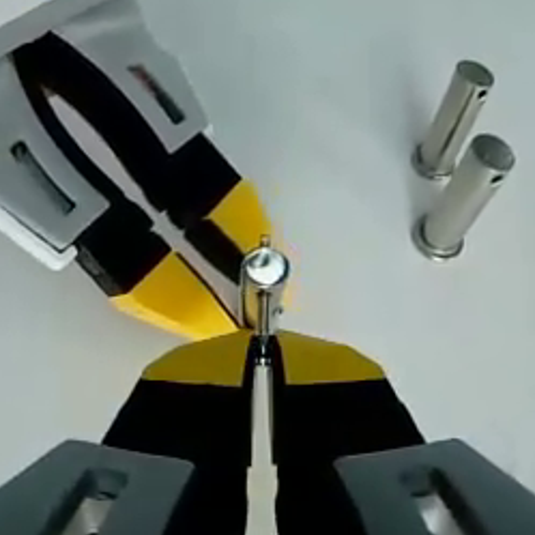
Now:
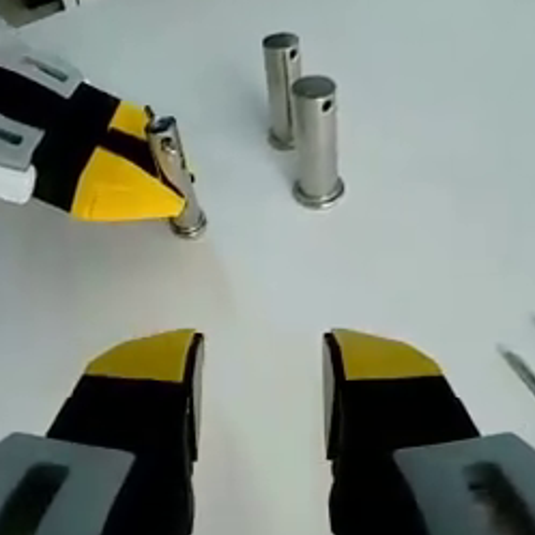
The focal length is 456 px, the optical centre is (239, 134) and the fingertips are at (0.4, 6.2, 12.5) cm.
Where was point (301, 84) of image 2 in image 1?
[483, 144]
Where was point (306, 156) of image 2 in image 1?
[448, 205]
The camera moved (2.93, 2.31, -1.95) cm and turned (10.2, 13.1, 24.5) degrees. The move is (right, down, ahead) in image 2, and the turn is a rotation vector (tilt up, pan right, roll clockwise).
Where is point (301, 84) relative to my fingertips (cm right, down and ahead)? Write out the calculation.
Match in image 1: (483, 144)
Lens distortion: too large to triangulate
Depth: about 19.8 cm
Right of the camera = (x - centre x) * depth / focal length = (301 - 239) * 19.8 / 456 = 2.7 cm
Down from the camera = (y - centre y) * depth / focal length = (84 - 134) * 19.8 / 456 = -2.2 cm
From the fingertips = (right, down, depth) - fingertips = (2.7, -2.2, 19.8) - (0.4, 6.2, 12.5) = (2.3, -8.4, 7.3) cm
If I closed now, would that point be between the fingertips? no
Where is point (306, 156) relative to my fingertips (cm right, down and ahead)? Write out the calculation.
Match in image 1: (448, 205)
Lens distortion: too large to triangulate
Depth: about 21.0 cm
Right of the camera = (x - centre x) * depth / focal length = (306 - 239) * 21.0 / 456 = 3.1 cm
Down from the camera = (y - centre y) * depth / focal length = (156 - 134) * 21.0 / 456 = 1.0 cm
From the fingertips = (right, down, depth) - fingertips = (3.1, 1.0, 21.0) - (0.4, 6.2, 12.5) = (2.7, -5.2, 8.5) cm
If I closed now, would that point be between the fingertips? no
